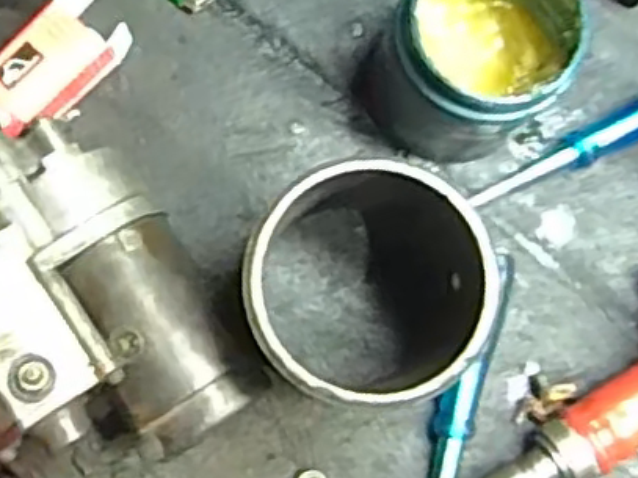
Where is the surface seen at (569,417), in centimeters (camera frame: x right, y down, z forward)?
(13.0, 9.4, 49.9)

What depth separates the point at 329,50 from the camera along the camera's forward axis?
0.544m

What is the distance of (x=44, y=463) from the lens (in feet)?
1.618

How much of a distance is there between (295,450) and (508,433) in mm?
117

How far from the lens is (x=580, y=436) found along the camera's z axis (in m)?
0.492

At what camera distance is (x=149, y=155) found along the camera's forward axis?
0.529 meters

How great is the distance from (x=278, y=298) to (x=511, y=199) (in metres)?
0.145

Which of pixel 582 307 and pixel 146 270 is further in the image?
pixel 582 307

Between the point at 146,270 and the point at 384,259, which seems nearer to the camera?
the point at 146,270

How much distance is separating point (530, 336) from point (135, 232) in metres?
0.232

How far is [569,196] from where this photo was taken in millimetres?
544

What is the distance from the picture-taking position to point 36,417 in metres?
0.415

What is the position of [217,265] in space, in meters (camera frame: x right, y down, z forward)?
(-0.058, 0.015, 0.519)

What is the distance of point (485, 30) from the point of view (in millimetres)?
511

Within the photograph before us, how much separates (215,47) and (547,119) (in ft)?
0.652

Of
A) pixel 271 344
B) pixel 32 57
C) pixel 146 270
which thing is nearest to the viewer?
pixel 271 344

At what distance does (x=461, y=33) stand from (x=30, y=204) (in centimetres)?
24.6

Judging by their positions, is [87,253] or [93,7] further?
[93,7]

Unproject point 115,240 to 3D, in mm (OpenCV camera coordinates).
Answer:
(-99, 1, 441)

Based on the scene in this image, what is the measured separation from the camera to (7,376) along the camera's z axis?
41.9 centimetres

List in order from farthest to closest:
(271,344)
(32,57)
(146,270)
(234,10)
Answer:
(234,10) → (32,57) → (146,270) → (271,344)

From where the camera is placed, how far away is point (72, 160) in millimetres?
451

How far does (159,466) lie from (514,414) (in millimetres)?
197
